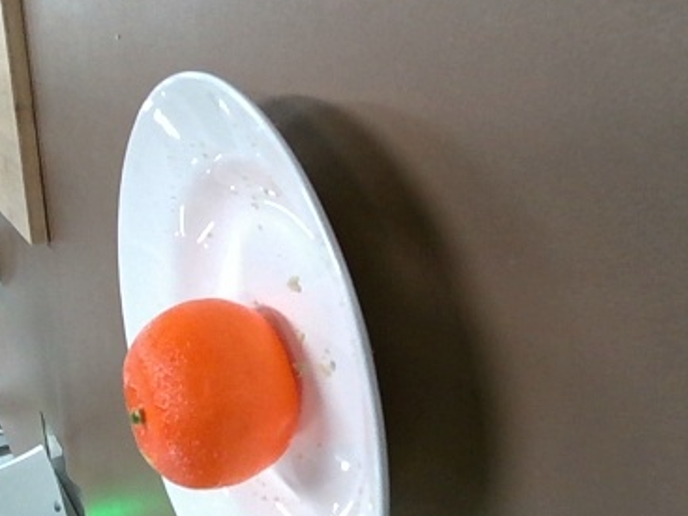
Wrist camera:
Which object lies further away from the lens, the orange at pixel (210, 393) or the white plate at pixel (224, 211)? the white plate
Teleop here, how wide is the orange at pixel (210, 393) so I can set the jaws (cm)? 6.6 centimeters
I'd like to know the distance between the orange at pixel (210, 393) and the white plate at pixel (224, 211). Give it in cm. 8.5 centimeters
